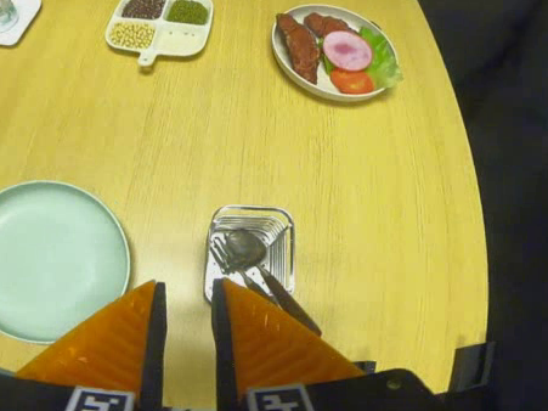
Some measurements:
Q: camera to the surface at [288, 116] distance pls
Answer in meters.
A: Roughly 0.503 metres from the viewpoint.
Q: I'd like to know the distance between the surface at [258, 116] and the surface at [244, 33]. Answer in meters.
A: 0.177 metres
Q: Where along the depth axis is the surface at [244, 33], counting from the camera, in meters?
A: 0.551 metres or so.
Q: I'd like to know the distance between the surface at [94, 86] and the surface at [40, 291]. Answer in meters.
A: About 0.311 metres.
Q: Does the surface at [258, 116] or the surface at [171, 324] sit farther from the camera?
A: It's the surface at [258, 116].
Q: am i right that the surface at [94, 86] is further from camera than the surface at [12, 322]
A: Yes.
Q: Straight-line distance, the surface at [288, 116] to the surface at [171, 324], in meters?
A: approx 0.319 metres
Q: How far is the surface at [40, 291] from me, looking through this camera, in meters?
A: Around 0.355 metres.
